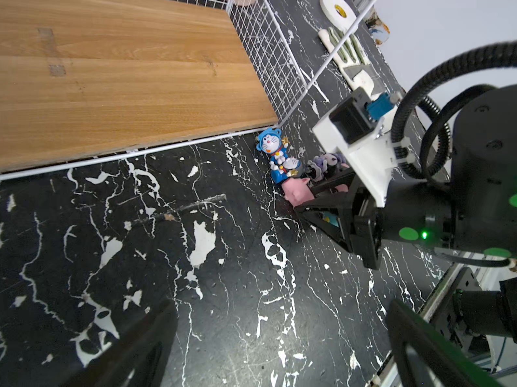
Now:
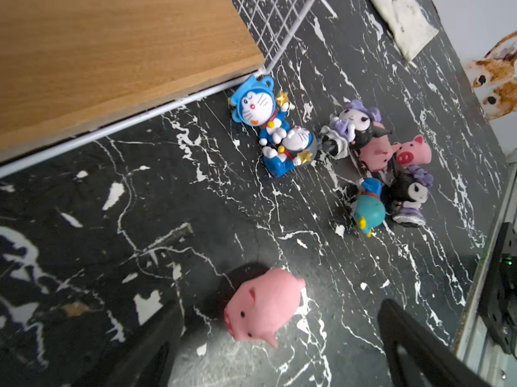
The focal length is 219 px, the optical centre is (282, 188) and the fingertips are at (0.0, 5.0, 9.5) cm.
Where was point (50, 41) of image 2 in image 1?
[183, 100]
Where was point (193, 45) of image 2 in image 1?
[242, 108]
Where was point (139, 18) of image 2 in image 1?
[219, 94]
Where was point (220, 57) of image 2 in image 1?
[254, 115]
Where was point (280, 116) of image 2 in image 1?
[283, 150]
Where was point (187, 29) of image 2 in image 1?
[240, 101]
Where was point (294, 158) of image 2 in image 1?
[287, 172]
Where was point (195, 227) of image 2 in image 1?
[227, 197]
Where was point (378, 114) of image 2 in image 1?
[344, 159]
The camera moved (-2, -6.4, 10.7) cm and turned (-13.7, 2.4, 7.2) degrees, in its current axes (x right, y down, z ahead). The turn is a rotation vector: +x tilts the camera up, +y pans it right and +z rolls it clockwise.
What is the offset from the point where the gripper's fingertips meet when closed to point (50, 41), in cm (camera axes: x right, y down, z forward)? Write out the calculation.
In image 1: (183, 100)
Lens distortion: small
With the camera's turn undone = (183, 100) rotated by (13.7, -2.4, -7.2) degrees = (142, 45)
Shift in x = 142 − 50 = 92 px
Pixels from centre = 142 − 282 = -140 px
Depth = (focal length × move right − pixels from centre × move ahead) ÷ shift = (219 × (-2) − (-140) × 10.7) ÷ 92 = (-438 − (-1498)) ÷ 92 = 1060 ÷ 92 = 11.5 cm
Right of the camera ≈ -12.2 cm
Down from the camera ≈ -7.3 cm
From the fingertips = (right, down, depth) − fingertips = (-12.2, -7.3, 11.5) − (0.0, 5.0, 9.5) = (-12.2, -12.3, 2.0) cm
Is that point where the fingertips would close? no
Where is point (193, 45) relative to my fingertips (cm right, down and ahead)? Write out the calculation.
In image 1: (242, 108)
Lens distortion: small, but non-square pixels can throw off triangulation
Estimated depth ≈ 14.8 cm
Right of the camera ≈ -6.0 cm
Down from the camera ≈ -9.0 cm
From the fingertips = (right, down, depth) − fingertips = (-6.0, -9.0, 14.8) − (0.0, 5.0, 9.5) = (-6.0, -14.0, 5.3) cm
Is that point where the fingertips would close? no
